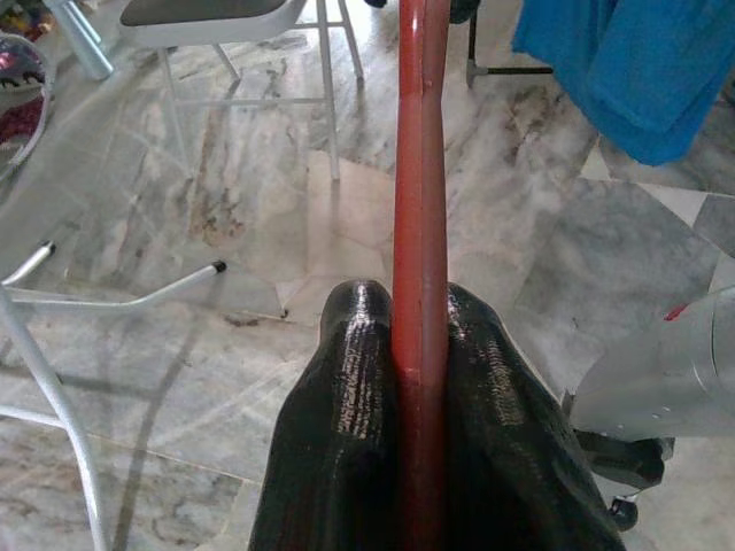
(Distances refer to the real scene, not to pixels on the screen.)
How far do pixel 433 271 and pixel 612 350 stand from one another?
37.0 cm

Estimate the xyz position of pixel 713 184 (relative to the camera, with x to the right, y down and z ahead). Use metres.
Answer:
(0.727, -0.192, 0.997)

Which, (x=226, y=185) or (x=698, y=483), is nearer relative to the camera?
(x=698, y=483)

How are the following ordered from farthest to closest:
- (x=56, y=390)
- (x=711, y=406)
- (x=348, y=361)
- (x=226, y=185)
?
(x=226, y=185) > (x=56, y=390) > (x=711, y=406) > (x=348, y=361)

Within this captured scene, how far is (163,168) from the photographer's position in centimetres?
123.8

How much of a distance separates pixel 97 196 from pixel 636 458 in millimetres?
1307

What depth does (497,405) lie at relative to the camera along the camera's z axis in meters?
0.059

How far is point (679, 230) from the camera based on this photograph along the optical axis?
3.134 ft

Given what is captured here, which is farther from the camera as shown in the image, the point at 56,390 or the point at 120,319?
the point at 120,319

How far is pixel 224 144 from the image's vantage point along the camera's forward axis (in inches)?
49.46

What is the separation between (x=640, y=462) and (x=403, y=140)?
41.6cm

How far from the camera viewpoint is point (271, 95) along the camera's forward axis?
1357 millimetres

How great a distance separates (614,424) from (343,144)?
3.176 feet

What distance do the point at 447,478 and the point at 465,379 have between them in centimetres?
1.3

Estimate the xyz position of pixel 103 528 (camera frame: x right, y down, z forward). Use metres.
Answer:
(-0.438, 0.415, 0.758)

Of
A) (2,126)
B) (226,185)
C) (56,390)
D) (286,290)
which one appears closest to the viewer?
(56,390)

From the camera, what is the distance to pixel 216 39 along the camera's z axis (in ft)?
2.877

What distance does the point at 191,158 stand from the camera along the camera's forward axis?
4.076 feet

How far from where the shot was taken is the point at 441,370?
0.067m

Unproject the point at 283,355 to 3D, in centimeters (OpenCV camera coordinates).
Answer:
(-17.5, 15.8, 91.0)

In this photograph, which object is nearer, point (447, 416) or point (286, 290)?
point (447, 416)

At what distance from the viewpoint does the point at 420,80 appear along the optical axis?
0.084 m

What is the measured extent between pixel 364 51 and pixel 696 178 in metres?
0.938
